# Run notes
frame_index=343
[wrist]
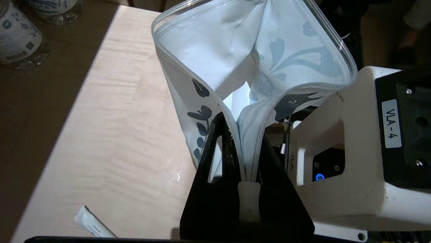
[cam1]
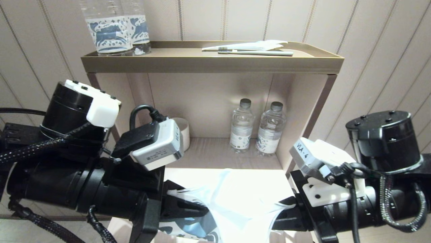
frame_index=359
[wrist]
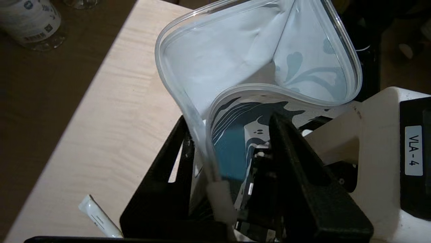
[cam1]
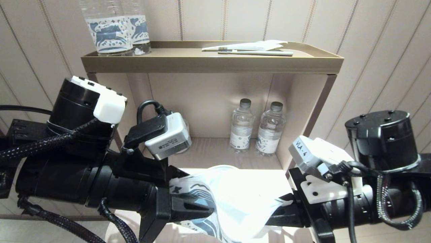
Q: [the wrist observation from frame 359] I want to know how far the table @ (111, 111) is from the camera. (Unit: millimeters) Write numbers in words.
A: three hundred one millimetres
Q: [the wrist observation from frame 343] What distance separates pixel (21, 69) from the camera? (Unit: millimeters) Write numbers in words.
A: three hundred eighteen millimetres
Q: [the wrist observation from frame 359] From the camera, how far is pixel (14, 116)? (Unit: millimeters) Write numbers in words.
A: two hundred eighty-eight millimetres
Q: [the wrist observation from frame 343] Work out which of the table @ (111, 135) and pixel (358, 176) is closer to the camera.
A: pixel (358, 176)
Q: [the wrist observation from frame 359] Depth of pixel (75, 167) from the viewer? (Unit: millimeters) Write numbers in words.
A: two hundred seventy-four millimetres
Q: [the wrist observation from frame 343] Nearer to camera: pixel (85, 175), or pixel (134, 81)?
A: pixel (85, 175)
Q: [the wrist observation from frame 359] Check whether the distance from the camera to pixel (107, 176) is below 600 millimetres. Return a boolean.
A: true
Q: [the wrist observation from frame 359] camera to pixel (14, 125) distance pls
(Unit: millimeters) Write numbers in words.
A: two hundred eighty-four millimetres
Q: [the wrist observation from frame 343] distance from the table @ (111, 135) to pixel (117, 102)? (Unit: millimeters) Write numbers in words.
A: forty-nine millimetres
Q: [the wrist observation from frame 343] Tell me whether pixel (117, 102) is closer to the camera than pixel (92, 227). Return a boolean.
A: false
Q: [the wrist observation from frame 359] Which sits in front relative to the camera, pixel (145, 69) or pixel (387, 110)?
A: pixel (387, 110)
